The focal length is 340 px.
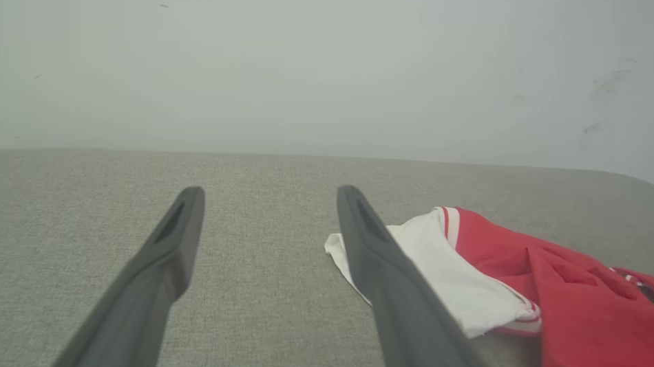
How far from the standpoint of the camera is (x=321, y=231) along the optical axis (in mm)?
310

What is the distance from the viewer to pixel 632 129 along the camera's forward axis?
2.572 feet

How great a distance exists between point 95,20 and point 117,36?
3.6cm

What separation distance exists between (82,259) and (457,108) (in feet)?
2.095

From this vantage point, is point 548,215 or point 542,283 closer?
point 542,283

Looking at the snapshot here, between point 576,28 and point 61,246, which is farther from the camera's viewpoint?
point 576,28

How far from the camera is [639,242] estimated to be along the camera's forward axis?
1.304 ft

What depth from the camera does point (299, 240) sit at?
0.967ft

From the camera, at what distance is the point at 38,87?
47.1cm

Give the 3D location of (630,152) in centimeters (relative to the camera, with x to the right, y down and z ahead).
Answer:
(69.0, -7.0, 82.3)

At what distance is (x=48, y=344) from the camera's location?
17.8 centimetres

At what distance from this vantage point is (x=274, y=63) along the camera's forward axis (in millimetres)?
539

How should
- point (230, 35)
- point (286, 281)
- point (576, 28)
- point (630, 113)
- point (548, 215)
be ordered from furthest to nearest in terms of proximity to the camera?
point (630, 113) > point (576, 28) > point (230, 35) > point (548, 215) > point (286, 281)

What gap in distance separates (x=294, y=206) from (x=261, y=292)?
0.374 feet

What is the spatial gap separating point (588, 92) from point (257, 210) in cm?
72.7

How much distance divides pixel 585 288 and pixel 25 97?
0.727 meters

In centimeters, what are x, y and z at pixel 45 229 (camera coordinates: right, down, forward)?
(-23.7, 3.9, 25.2)

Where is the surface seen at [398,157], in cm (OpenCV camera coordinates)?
(14.0, -5.2, 69.3)

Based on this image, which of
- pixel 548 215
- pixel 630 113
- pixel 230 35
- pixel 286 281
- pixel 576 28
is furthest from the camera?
pixel 630 113

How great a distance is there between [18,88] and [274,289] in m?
0.557

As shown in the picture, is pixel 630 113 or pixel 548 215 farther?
pixel 630 113

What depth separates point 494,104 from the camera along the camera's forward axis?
0.676 m

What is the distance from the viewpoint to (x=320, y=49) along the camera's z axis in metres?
0.544
